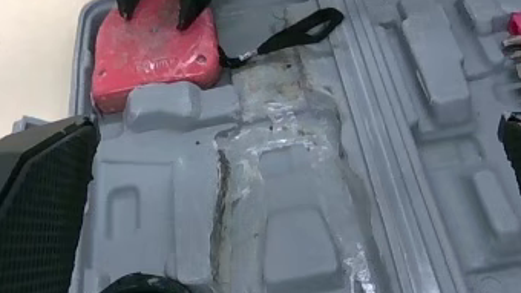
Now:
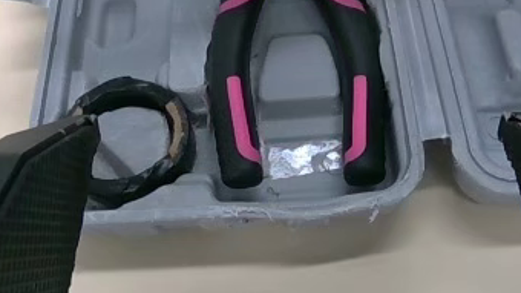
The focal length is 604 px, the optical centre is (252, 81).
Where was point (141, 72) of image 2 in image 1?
[150, 267]
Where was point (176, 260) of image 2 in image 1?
out of view
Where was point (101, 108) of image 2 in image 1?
out of view
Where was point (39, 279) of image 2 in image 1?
on the gripper
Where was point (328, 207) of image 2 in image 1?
out of view
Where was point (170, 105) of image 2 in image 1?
out of view
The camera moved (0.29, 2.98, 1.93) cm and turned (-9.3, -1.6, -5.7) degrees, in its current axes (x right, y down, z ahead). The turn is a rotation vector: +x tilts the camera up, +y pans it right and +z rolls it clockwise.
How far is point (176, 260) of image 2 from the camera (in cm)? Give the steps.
Match in image 1: out of view, so can't triangulate
Depth ≈ 18.4 cm
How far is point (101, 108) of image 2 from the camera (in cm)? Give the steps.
Match in image 1: out of view, so can't triangulate
Depth ≈ 20.2 cm
